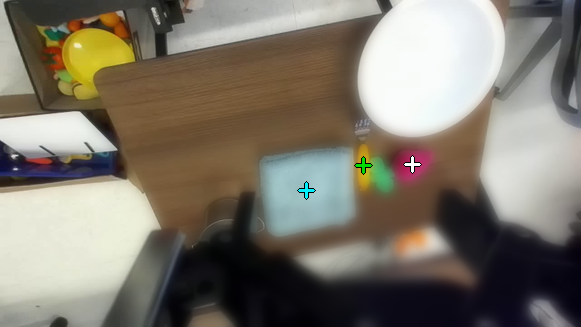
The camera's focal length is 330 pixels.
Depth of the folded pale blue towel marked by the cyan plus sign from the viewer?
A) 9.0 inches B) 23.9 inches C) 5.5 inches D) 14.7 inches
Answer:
B)
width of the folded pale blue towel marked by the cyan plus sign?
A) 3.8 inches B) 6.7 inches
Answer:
B)
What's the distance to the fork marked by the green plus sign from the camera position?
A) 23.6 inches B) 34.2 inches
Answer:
A)
